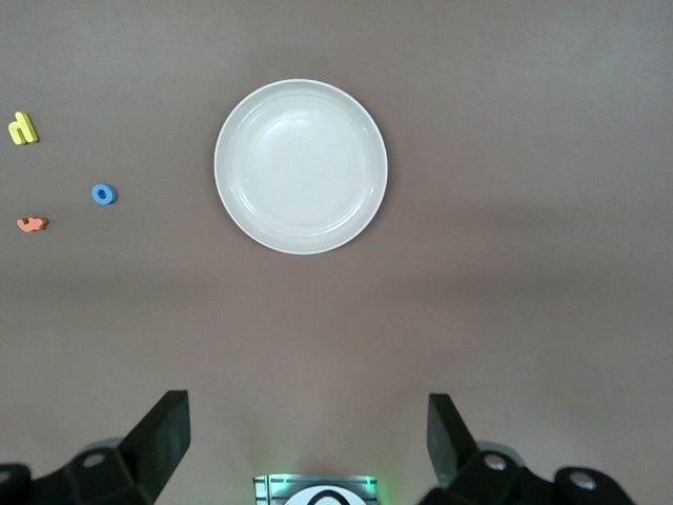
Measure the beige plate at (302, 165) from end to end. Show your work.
Physical span: about 19.9 cm
Endpoints: (301, 79), (301, 254)
Span in the image = 254 - 79 = 175 px
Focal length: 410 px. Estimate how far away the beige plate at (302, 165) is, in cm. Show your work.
Depth = focal length * physical span / span in the image = 410 * 19.9 / 175 = 46.6 cm
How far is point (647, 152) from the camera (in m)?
0.48
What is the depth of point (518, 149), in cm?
47.7
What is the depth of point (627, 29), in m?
0.43
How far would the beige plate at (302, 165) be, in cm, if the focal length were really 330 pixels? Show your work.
Depth = focal length * physical span / span in the image = 330 * 19.9 / 175 = 37.5 cm
